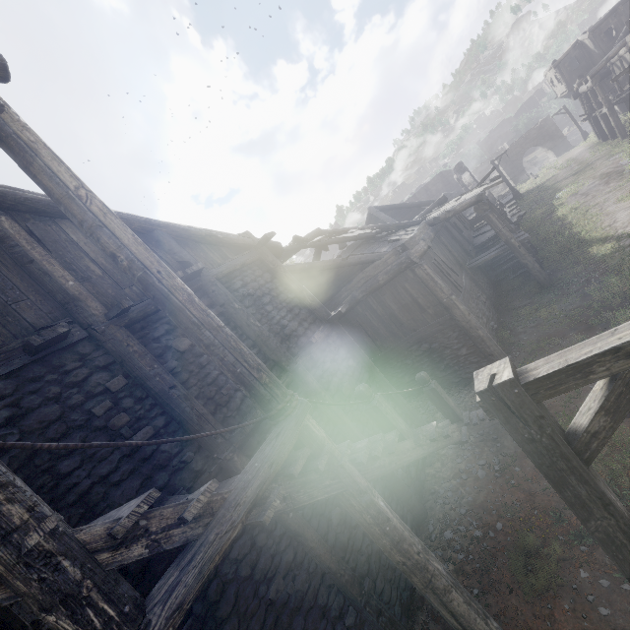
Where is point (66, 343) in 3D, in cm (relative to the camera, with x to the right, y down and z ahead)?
(-367, 41, 465)

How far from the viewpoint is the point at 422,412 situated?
35.7 feet

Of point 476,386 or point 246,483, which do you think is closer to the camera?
point 476,386

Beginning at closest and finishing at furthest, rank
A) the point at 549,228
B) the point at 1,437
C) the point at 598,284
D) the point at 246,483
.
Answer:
the point at 246,483 < the point at 1,437 < the point at 598,284 < the point at 549,228

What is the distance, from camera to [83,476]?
13.2 feet

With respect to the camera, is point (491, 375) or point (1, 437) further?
point (1, 437)

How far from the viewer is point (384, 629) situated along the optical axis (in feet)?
17.8

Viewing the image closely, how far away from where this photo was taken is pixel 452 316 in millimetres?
10508

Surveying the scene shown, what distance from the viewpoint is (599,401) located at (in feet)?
7.00

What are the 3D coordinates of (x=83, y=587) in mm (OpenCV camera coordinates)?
(-1478, 1735, 2008)

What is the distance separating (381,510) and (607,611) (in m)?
3.85

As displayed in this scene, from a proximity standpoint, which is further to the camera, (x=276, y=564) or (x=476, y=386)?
(x=276, y=564)

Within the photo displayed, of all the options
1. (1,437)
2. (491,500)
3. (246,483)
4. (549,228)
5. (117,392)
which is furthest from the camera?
(549,228)

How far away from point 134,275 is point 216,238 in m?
4.56

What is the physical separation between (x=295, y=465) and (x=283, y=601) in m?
2.94

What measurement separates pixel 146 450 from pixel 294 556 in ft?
9.70

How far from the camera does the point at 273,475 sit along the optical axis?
3273mm

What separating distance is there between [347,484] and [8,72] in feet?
20.8

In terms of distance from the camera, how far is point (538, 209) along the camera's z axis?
23562 mm

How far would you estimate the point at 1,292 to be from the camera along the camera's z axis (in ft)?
14.8

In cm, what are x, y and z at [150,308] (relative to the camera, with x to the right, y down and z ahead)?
(-302, -12, 577)

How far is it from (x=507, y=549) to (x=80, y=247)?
9.69 meters

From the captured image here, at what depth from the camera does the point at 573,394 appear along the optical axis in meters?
8.06
